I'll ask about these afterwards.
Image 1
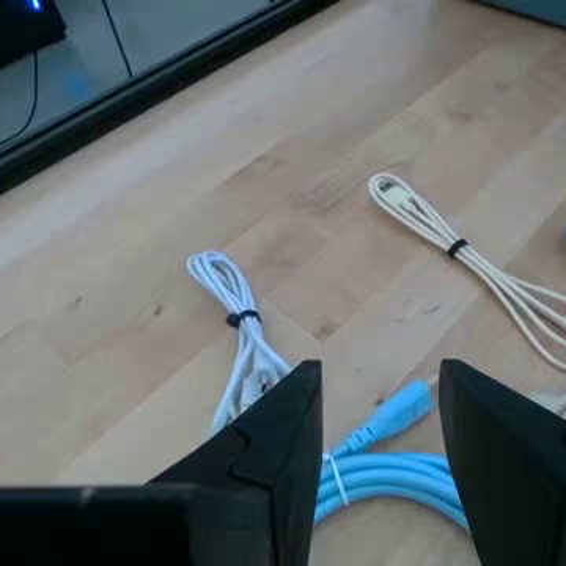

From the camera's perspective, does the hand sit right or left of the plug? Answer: left
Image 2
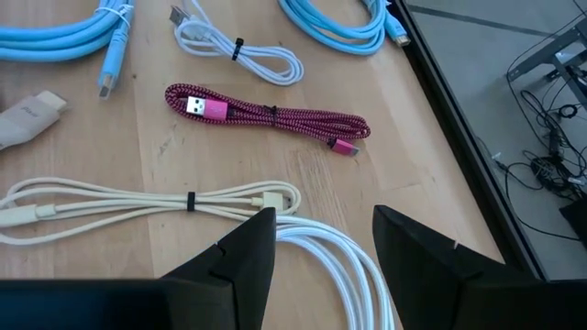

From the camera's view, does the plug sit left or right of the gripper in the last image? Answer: left
